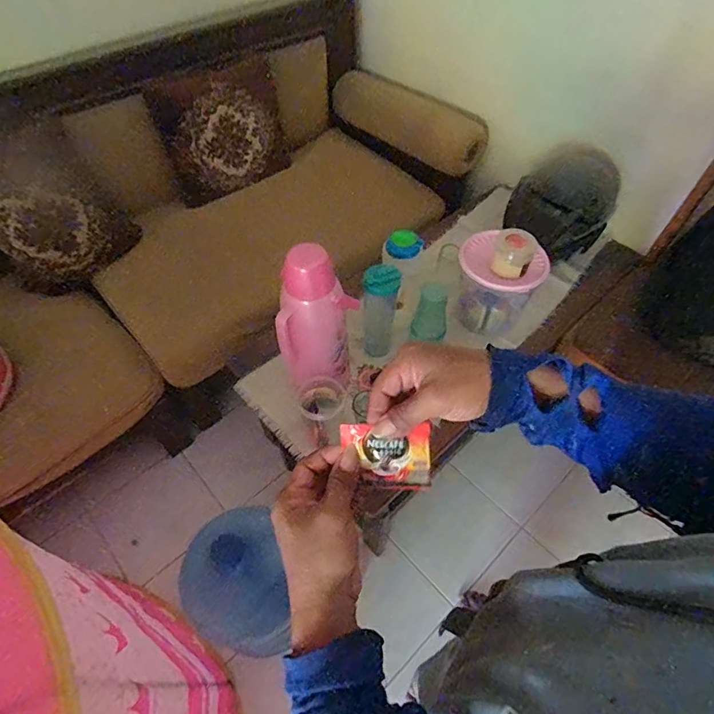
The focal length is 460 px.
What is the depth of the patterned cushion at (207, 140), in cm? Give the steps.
Endpoints: (195, 69), (234, 192)
Real size ~ 40.1 cm
Size in the image = sqrt((234 - 195)**2 + (192 - 69)**2) = 129 px
Depth = focal length * real size / size in the image = 460 * 40.1 / 129 = 143.0 cm
